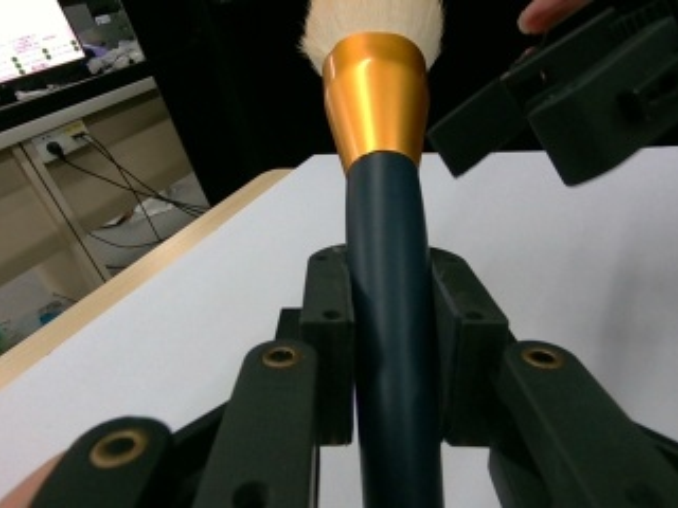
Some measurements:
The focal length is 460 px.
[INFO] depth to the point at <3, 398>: 34.1 cm
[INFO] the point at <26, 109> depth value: 100.9 cm
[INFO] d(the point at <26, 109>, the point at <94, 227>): 60.4 cm
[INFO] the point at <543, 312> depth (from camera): 28.1 cm
